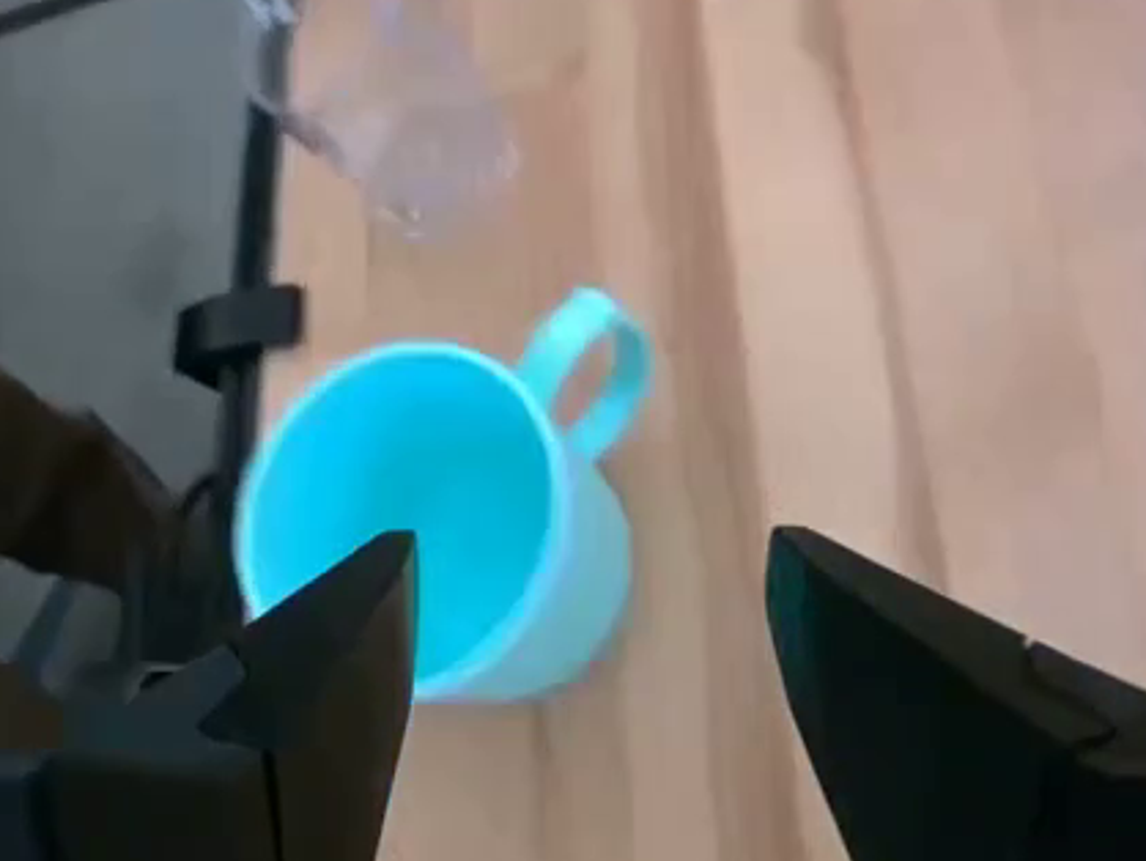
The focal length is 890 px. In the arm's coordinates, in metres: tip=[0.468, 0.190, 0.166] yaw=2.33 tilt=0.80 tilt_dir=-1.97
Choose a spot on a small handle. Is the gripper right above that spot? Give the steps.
Small handle: pixel (590, 316)
Where the gripper would land: (764, 670)
Offset right in the image ≈ -0.023 m
Offset up in the image ≈ 0.077 m
Image right, in the arm's axes = (cos(yaw), sin(yaw)) = (cos(2.33), sin(2.33)) = (-0.688, 0.725)
Image up, in the arm's axes = (-sin(yaw), cos(yaw)) = (-0.725, -0.688)
Move = offset right × image right + offset up × image up = -0.023 × (-0.688, 0.725) + 0.077 × (-0.725, -0.688) = (-0.040, -0.070) m
Target = tip + move = (0.468, 0.190) + (-0.040, -0.070) = (0.428, 0.120) m
Distance to move = √((-0.040)² + (-0.070)²) = 0.081 m
Lined up (within 0.02 m)? 0.081 ≥ 0.02, so no
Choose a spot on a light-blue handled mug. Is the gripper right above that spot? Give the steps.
Light-blue handled mug: pixel (420, 445)
Where the gripper would land: (764, 670)
Offset right in the image ≈ -0.081 m
Offset up in the image ≈ 0.059 m
Image right, in the arm's axes = (cos(yaw), sin(yaw)) = (cos(2.33), sin(2.33)) = (-0.688, 0.725)
Image up, in the arm's axes = (-sin(yaw), cos(yaw)) = (-0.725, -0.688)
Move = offset right × image right + offset up × image up = -0.081 × (-0.688, 0.725) + 0.059 × (-0.725, -0.688) = (0.013, -0.099) m
Target = tip + move = (0.468, 0.190) + (0.013, -0.099) = (0.481, 0.091) m
Distance to move = √(0.013² + (-0.099)²) = 0.100 m
Lined up (within 0.02 m)? 0.100 ≥ 0.02, so no
